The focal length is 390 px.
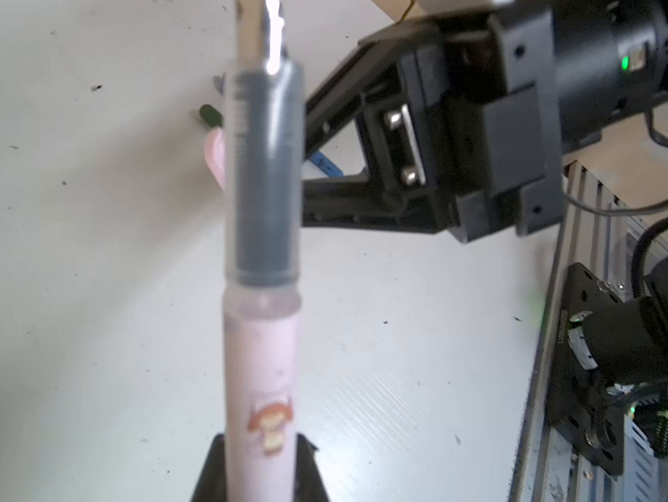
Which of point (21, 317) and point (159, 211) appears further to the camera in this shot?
point (159, 211)

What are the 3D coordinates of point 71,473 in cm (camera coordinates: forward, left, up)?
(17.3, 12.9, -10.3)

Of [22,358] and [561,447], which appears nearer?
[22,358]

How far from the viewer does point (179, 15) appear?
1.146 feet

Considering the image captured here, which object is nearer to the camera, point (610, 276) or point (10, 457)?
point (10, 457)

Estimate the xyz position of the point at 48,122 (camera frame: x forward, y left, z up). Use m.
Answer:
(0.236, 0.200, 0.084)

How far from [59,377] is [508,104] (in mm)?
229

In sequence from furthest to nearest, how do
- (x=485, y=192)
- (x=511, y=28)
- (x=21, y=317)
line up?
1. (x=21, y=317)
2. (x=485, y=192)
3. (x=511, y=28)

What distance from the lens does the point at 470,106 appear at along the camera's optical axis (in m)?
0.122

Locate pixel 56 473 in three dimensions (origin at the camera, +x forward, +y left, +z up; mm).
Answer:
(170, 136, -102)

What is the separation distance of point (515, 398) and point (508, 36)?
0.316 meters

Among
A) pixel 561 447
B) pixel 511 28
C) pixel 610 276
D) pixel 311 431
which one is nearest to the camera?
pixel 511 28

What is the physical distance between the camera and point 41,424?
173 mm

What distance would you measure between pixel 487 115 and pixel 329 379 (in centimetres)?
20.1

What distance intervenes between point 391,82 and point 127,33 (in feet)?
0.963

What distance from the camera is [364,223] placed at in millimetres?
157

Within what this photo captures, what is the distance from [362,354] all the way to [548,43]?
22.4cm

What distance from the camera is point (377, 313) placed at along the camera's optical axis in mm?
320

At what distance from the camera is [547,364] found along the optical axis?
0.400 m

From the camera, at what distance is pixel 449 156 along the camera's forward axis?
0.466ft

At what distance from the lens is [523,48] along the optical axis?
0.366 ft

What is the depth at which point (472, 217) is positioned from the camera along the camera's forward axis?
0.459 feet

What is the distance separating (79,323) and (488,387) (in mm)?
311
